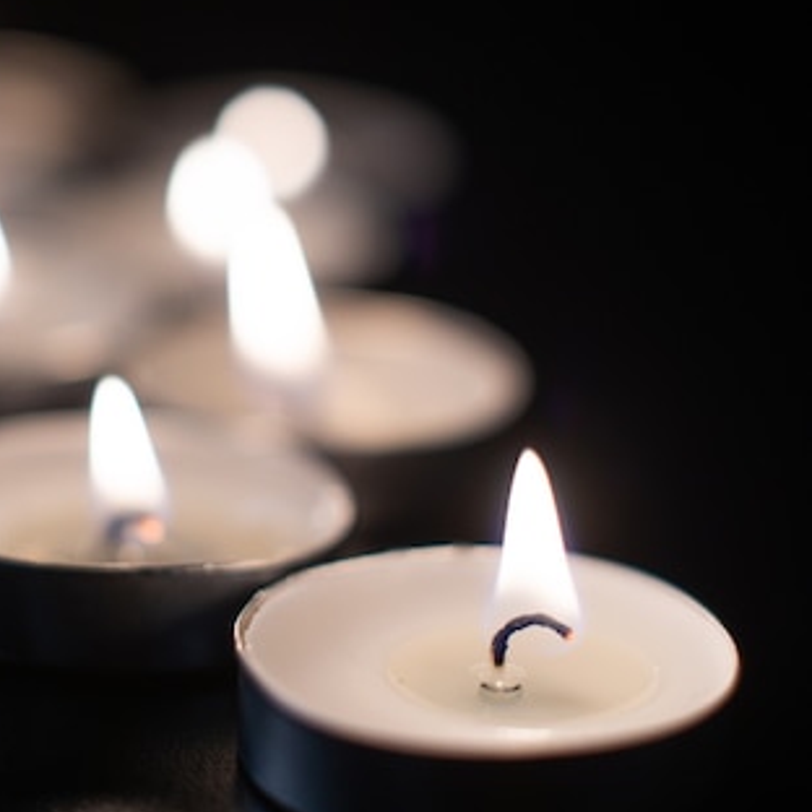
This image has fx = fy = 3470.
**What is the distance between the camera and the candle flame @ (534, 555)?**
11 inches.

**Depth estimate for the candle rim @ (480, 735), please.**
10 inches.

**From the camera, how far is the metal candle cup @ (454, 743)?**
10 inches.

